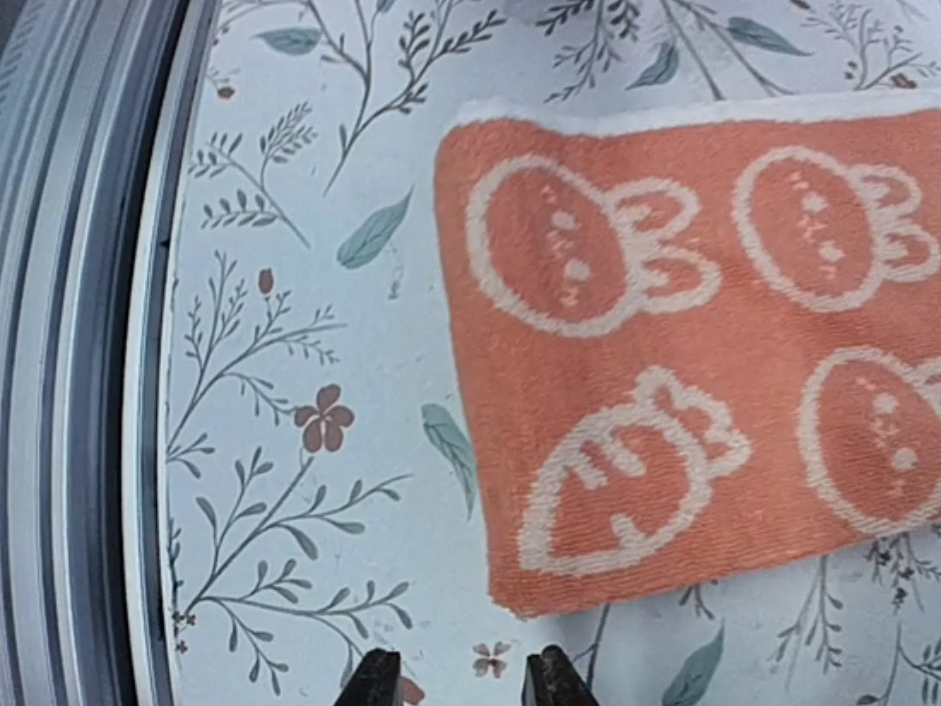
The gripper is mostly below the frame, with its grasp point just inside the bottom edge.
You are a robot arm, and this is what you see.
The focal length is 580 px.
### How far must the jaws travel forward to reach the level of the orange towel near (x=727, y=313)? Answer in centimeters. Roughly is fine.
7 cm

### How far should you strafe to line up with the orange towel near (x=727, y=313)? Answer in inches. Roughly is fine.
3 in to the right

